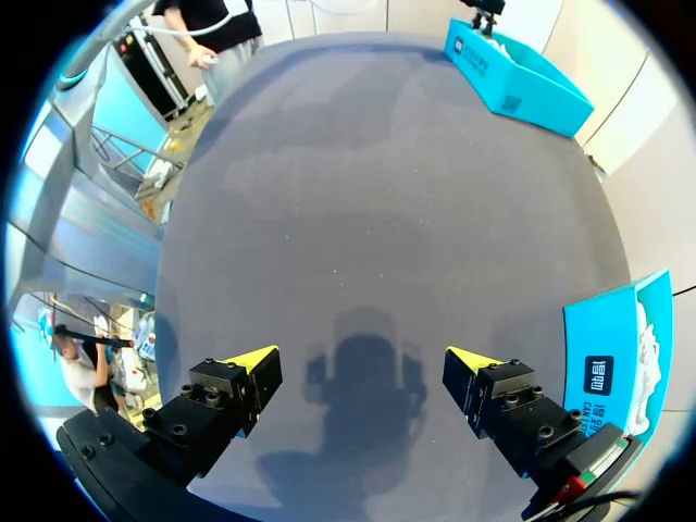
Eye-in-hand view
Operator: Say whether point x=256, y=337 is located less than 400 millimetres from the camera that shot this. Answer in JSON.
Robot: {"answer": true}
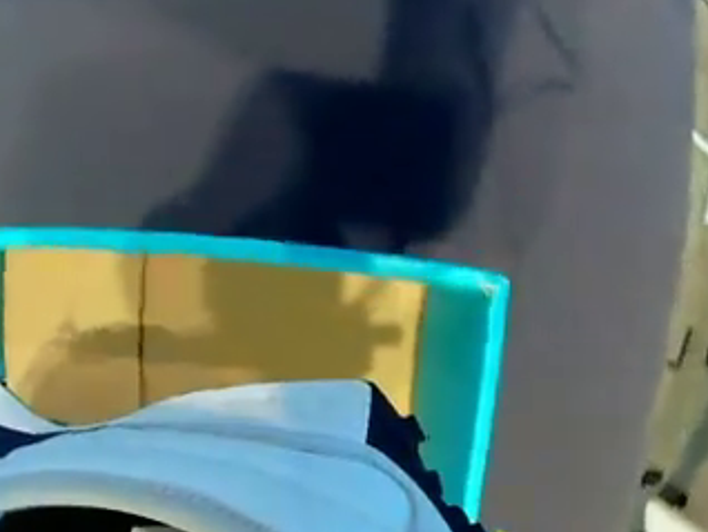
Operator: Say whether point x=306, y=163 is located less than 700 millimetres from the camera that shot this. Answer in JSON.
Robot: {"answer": true}
